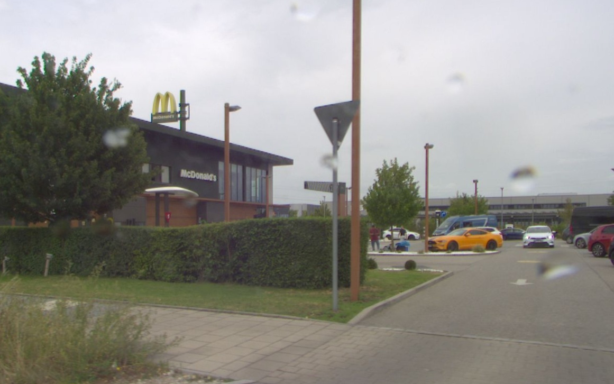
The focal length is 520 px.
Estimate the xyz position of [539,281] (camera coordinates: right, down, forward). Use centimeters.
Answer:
(592, 223, 1405)

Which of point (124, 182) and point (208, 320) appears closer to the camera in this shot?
point (208, 320)

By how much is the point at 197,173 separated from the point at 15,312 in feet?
136

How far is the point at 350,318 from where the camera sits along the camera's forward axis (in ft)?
26.2

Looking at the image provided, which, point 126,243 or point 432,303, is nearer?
point 432,303

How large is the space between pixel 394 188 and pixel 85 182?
19529 millimetres

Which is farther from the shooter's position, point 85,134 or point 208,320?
point 85,134

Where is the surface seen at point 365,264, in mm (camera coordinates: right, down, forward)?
(1314, 1601, 12084)

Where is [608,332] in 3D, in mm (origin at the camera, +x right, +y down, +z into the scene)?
(3915, 1787, 7190)

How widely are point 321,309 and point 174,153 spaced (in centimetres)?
3819

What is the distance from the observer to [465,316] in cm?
842

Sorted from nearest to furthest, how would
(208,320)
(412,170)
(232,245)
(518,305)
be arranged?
(208,320), (518,305), (232,245), (412,170)

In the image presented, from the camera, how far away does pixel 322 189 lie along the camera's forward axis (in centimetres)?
2058

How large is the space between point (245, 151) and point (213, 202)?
240 inches

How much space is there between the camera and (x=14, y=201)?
13.8 metres

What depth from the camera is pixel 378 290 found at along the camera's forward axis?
38.3 ft

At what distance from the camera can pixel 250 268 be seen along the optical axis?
39.3 feet

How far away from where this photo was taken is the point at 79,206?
46.2ft

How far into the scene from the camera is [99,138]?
1438cm

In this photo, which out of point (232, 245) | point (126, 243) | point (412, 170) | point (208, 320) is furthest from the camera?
point (412, 170)

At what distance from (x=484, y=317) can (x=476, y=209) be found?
49208mm

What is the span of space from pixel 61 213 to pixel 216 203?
33389mm

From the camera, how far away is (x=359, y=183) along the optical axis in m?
10.1
